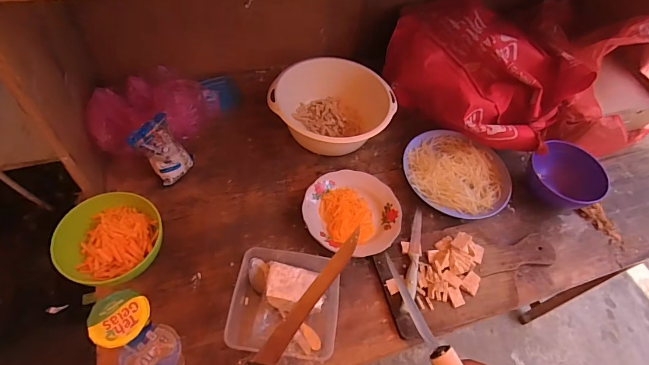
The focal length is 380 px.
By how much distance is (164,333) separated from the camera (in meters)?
0.491

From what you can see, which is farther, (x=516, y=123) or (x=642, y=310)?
(x=642, y=310)

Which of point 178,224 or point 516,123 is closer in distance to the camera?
point 178,224

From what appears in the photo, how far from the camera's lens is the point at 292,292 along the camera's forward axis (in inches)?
23.18

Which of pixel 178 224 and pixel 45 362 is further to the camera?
pixel 45 362

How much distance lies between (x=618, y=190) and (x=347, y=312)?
0.665 m

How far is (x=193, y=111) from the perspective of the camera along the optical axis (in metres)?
0.777

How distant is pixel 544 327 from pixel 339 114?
1.178m

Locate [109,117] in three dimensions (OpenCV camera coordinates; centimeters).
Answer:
(-38.3, -11.6, 67.1)

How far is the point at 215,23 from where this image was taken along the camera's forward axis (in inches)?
32.91

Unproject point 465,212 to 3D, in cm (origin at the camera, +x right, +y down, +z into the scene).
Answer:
(27.7, 5.9, 74.0)

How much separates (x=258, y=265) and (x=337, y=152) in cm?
29.5

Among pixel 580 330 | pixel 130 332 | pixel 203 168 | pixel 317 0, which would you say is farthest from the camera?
pixel 580 330

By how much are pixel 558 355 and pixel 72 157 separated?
5.195ft

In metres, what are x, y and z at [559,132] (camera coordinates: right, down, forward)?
(0.529, -0.113, 0.852)

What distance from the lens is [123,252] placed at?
58.8 centimetres

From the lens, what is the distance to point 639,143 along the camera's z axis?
2.982 ft

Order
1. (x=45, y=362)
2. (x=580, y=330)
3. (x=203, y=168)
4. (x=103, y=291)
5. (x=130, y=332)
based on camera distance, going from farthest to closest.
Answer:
(x=580, y=330) > (x=45, y=362) > (x=203, y=168) > (x=103, y=291) > (x=130, y=332)

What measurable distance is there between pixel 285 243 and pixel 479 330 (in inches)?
39.02

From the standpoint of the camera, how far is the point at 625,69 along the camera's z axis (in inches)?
37.35

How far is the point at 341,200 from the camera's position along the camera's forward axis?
71.7 cm

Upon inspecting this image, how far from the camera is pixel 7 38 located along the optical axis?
44.7 cm

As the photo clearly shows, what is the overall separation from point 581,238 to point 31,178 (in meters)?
1.559
